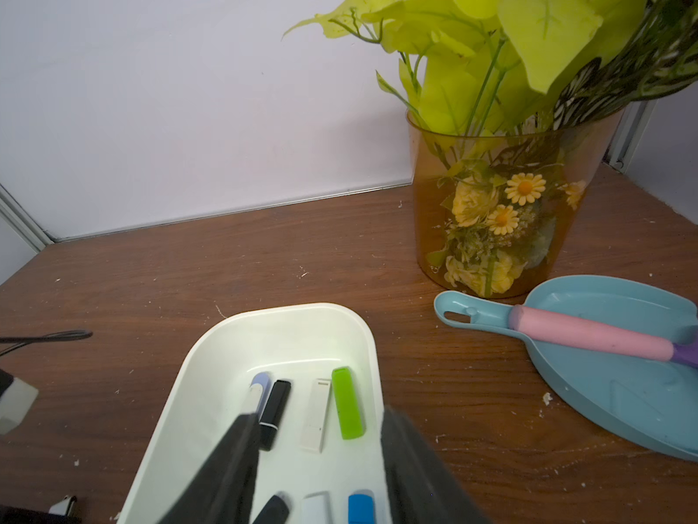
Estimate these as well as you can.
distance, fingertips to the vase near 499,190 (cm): 24
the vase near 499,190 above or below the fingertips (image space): above
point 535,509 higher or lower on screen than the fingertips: lower
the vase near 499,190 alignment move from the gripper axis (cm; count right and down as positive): [16, -3]
